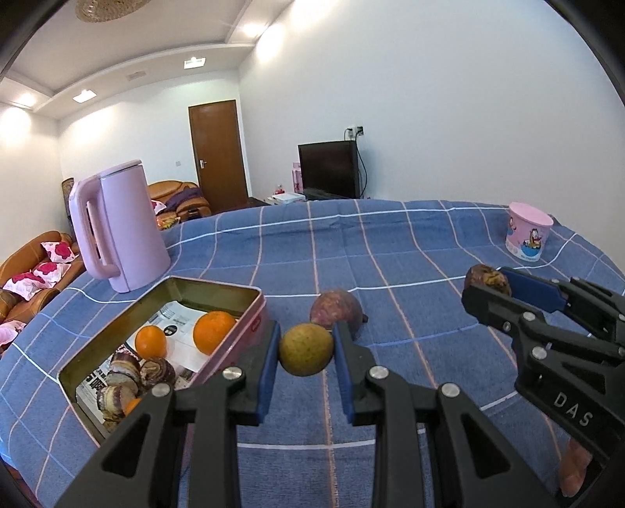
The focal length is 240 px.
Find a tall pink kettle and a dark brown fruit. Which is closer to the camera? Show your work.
Tall pink kettle: at (124, 251), depth ≈ 31.1 cm
Dark brown fruit: at (335, 306), depth ≈ 19.9 cm
Comparison: 19.9 < 31.1
Closer: dark brown fruit
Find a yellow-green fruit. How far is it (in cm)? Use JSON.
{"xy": [307, 348], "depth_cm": 10.0}
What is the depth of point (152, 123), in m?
2.857
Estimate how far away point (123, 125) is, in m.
2.581
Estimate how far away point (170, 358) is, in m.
0.203
